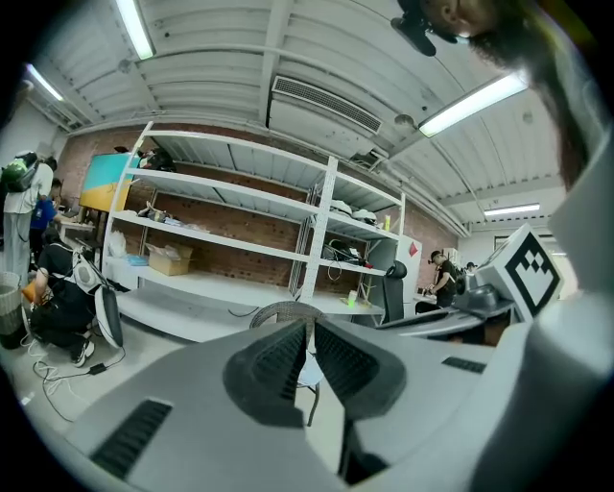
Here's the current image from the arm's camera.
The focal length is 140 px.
Input: Which one's nearer, the spot at (235, 269) or the spot at (193, 189)? Tell me briefly.
Output: That's the spot at (193, 189).
Input: what is distance of the spot at (380, 324) to the camera
A rough figure will do. Tell me briefly.
Output: Depth: 1499 mm.
Input: Give me the range from the camera to the spot at (177, 276). A rough figure will do. Tell me briefly.
Output: That's 1029 mm.
Input: The spot at (418, 135) vs the spot at (295, 312): is the first one farther from the camera? True or false?
Output: true
